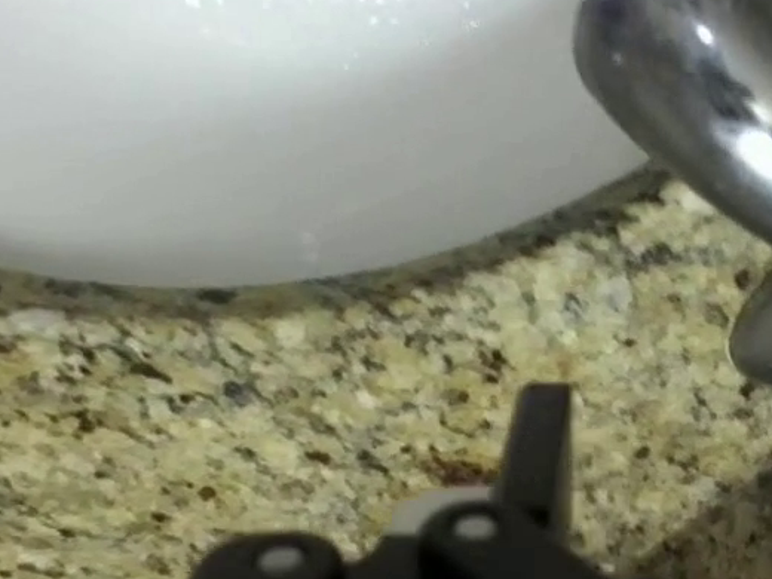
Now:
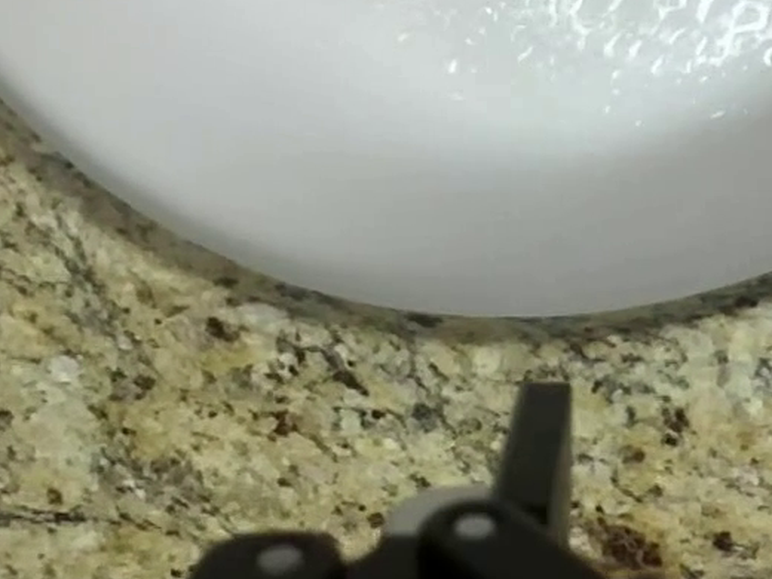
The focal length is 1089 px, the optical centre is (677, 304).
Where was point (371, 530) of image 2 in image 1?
[204, 502]
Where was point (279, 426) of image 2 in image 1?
[83, 424]
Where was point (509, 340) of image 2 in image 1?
[310, 308]
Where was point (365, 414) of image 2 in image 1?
[173, 400]
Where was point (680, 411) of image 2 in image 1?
[496, 352]
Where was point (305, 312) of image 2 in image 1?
[84, 309]
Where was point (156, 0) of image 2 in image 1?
out of view
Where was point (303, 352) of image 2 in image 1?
[91, 351]
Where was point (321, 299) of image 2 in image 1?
[98, 290]
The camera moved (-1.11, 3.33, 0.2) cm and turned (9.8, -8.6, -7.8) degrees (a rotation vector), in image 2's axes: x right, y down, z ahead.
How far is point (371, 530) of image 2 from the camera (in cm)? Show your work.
Same point in image 1: (204, 502)
Lens distortion: small
Without the rotation = (204, 502) rotated by (-9.8, 8.6, 7.8) degrees = (338, 630)
Parallax in y = 630 - 530 = 100 px
Pixels from centre = 630 - 304 = 326 px
Depth = (focal length * move down - pixels from centre * move ahead) / parallax = (1089 * 3.33 - 326 * 0.2) / 100 = (3626.37 - 65.2) / 100 = 3561.17 / 100 = 35.6 cm
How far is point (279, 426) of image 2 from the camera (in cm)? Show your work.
Same point in image 1: (83, 424)
Lens distortion: small
Without the rotation = (83, 424) rotated by (-9.8, 8.6, 7.8) degrees = (245, 534)
Parallax in y = 534 - 426 = 108 px
Pixels from centre = 534 - 304 = 230 px
Depth = (focal length * move down - pixels from centre * move ahead) / parallax = (1089 * 3.33 - 230 * 0.2) / 108 = (3626.37 - 46) / 108 = 3580.37 / 108 = 33.2 cm
